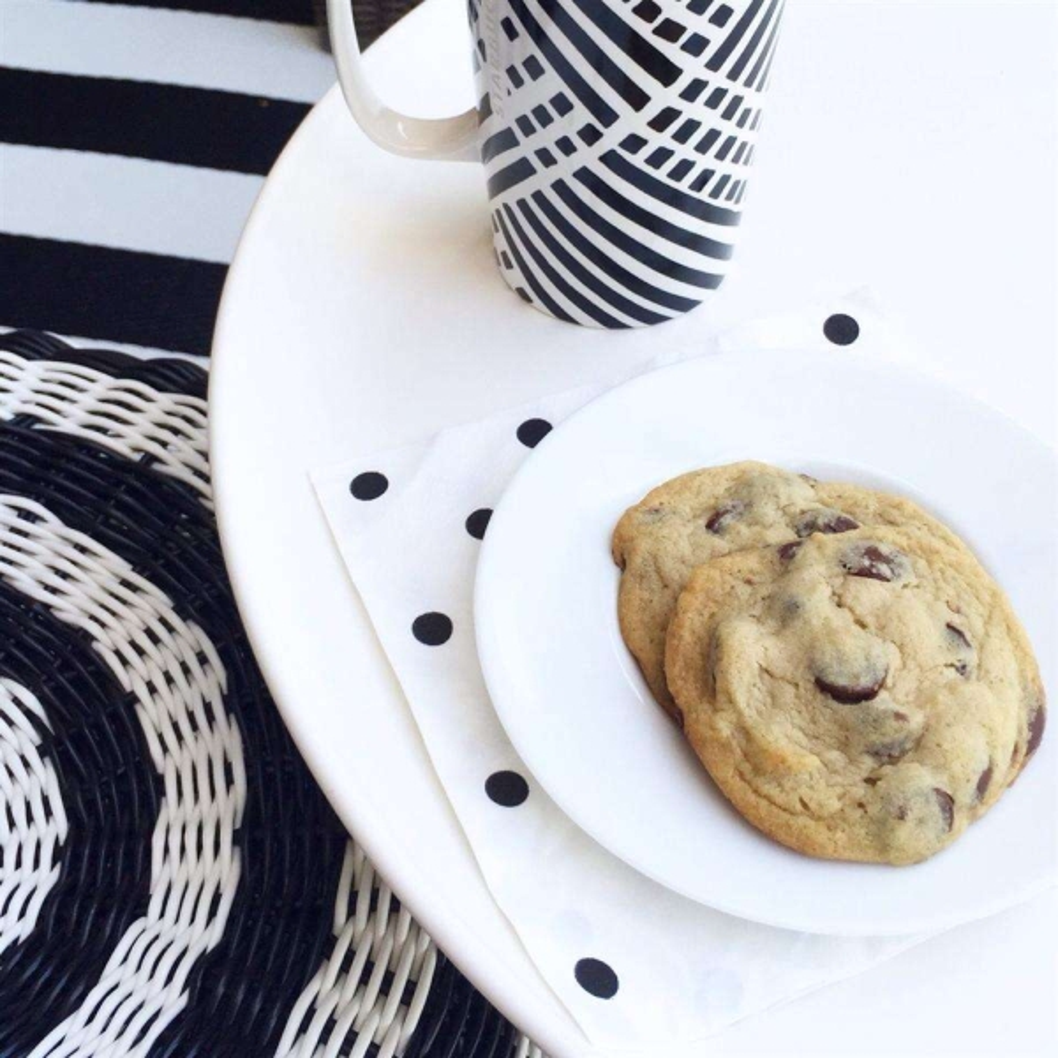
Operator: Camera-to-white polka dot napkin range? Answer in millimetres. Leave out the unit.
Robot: 466
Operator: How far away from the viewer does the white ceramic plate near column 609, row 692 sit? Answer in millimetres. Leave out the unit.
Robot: 465
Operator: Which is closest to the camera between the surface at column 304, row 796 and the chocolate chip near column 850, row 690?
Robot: chocolate chip near column 850, row 690
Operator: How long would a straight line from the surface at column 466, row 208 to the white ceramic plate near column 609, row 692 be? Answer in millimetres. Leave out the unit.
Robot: 191
